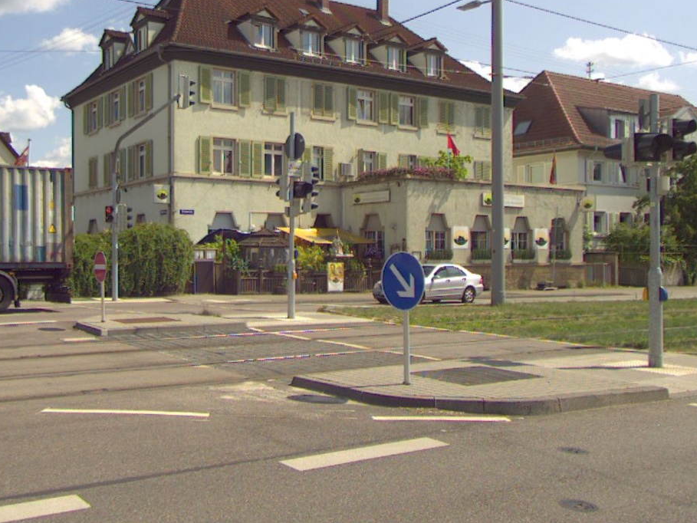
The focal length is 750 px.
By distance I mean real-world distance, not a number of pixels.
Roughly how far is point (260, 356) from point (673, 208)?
1796 inches

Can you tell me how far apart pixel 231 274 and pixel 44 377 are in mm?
21208

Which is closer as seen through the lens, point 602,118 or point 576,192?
point 576,192

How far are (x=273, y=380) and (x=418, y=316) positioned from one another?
923 centimetres

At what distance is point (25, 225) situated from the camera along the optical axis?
1837 centimetres

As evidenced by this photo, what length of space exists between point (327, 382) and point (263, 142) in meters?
28.8

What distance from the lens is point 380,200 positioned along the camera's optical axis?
1401 inches

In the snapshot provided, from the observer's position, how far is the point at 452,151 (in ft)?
123

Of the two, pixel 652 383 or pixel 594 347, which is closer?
pixel 652 383

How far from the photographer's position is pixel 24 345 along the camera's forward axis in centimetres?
1094

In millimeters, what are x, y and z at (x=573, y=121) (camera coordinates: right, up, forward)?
(14065, 8638, 51856)

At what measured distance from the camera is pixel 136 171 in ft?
115

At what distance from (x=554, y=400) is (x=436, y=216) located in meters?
29.1

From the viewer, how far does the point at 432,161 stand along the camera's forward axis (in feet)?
123

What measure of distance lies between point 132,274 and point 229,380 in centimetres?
1917

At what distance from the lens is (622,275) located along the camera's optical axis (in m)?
47.9

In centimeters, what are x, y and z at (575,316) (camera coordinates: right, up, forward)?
(511, -121, 1882)

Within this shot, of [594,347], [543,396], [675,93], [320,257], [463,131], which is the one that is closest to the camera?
[543,396]

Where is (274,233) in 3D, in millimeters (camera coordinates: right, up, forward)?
(-2994, 1100, 30580)

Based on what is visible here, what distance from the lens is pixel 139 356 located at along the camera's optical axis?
33.2 ft

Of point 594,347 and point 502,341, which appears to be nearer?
point 594,347

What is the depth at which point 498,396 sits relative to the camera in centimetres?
735

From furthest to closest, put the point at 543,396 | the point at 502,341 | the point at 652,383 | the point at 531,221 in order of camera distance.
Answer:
the point at 531,221 > the point at 502,341 > the point at 652,383 > the point at 543,396
